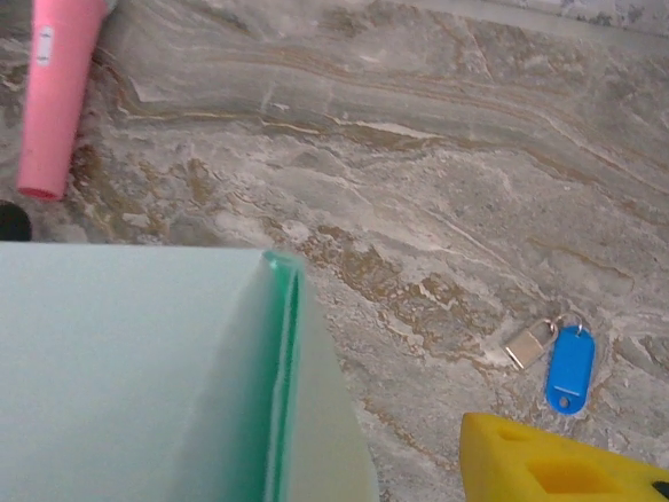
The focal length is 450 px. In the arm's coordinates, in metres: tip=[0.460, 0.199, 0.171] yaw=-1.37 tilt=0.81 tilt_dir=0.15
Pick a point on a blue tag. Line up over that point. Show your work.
Blue tag: at (571, 365)
Going straight down, the gripper lands at: (358, 440)
Error right in the image ~ 0.118 m
Error up in the image ~ 0.037 m
Image right, in the arm's axes = (cos(yaw), sin(yaw)) = (cos(-1.37), sin(-1.37)) = (0.199, -0.980)
Image up, in the arm's axes = (-sin(yaw), cos(yaw)) = (0.980, 0.199)
Move = error right * image right + error up * image up = 0.118 * (0.199, -0.980) + 0.037 * (0.980, 0.199) = (0.060, -0.108) m
Target = tip + move = (0.460, 0.199) + (0.060, -0.108) = (0.520, 0.091) m
Length of the move = sqrt(0.060**2 + (-0.108)**2) = 0.124 m
Lined up already (within 0.02 m)? 0.124 >= 0.02, so no
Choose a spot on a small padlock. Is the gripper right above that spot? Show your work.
Small padlock: at (530, 343)
Going straight down, the gripper lands at: (358, 440)
Error right in the image ~ 0.097 m
Error up in the image ~ 0.050 m
Image right, in the arm's axes = (cos(yaw), sin(yaw)) = (cos(-1.37), sin(-1.37)) = (0.199, -0.980)
Image up, in the arm's axes = (-sin(yaw), cos(yaw)) = (0.980, 0.199)
Move = error right * image right + error up * image up = 0.097 * (0.199, -0.980) + 0.050 * (0.980, 0.199) = (0.068, -0.085) m
Target = tip + move = (0.460, 0.199) + (0.068, -0.085) = (0.528, 0.114) m
Length of the move = sqrt(0.068**2 + (-0.085)**2) = 0.109 m
Lined up (within 0.02 m)? 0.109 >= 0.02, so no
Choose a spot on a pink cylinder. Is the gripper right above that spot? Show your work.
Pink cylinder: at (67, 18)
Going straight down, the gripper lands at: (358, 440)
Error right in the image ~ -0.172 m
Error up in the image ~ 0.234 m
Image right, in the arm's axes = (cos(yaw), sin(yaw)) = (cos(-1.37), sin(-1.37)) = (0.199, -0.980)
Image up, in the arm's axes = (-sin(yaw), cos(yaw)) = (0.980, 0.199)
Move = error right * image right + error up * image up = -0.172 * (0.199, -0.980) + 0.234 * (0.980, 0.199) = (0.195, 0.215) m
Target = tip + move = (0.460, 0.199) + (0.195, 0.215) = (0.655, 0.414) m
Length of the move = sqrt(0.195**2 + 0.215**2) = 0.290 m
Lined up (within 0.02 m)? 0.290 >= 0.02, so no
